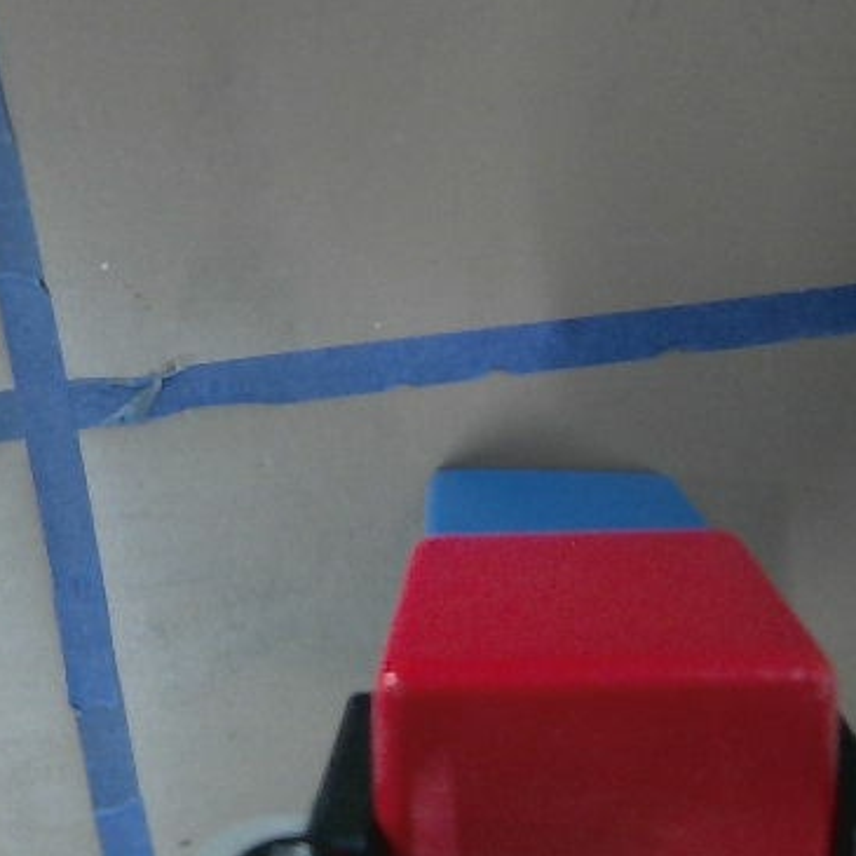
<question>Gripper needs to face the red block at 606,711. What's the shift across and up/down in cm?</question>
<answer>0.0 centimetres right and 1.9 centimetres up.</answer>
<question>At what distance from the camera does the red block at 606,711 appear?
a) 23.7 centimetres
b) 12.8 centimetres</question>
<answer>b</answer>
